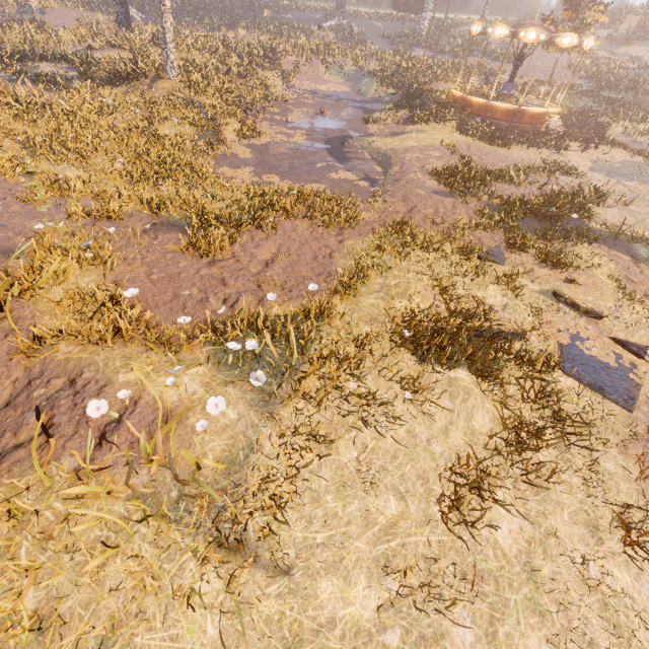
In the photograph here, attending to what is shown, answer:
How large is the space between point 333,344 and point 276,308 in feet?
5.38

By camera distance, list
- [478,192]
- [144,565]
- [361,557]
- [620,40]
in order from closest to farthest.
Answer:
[144,565] < [361,557] < [478,192] < [620,40]

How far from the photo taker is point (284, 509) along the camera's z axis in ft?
12.5

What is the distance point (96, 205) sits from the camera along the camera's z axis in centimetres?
928

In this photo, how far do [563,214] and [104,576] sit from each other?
1554cm

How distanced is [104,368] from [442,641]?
5.73 m

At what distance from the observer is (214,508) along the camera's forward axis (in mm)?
3949

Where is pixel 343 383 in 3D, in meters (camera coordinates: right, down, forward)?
(0.31, 0.98, 5.34)

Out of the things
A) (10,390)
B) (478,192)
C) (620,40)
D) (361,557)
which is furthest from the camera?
(620,40)

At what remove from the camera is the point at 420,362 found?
612cm

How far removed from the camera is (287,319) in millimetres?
6273

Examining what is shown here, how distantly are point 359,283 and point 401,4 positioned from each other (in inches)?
2423

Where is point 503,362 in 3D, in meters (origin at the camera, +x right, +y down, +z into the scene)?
(3.48, 0.74, 6.31)

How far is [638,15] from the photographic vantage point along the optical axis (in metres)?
46.9

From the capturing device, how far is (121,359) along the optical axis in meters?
5.24

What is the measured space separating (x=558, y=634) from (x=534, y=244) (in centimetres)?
969

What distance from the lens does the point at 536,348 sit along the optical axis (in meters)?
6.76

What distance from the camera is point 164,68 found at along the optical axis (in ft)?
59.9

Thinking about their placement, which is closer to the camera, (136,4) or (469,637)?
(469,637)

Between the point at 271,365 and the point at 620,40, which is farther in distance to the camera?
the point at 620,40

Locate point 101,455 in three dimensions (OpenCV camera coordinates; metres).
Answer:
(-2.81, 1.66, 4.10)

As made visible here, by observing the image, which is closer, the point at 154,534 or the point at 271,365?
the point at 154,534

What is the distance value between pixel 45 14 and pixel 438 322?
204 feet
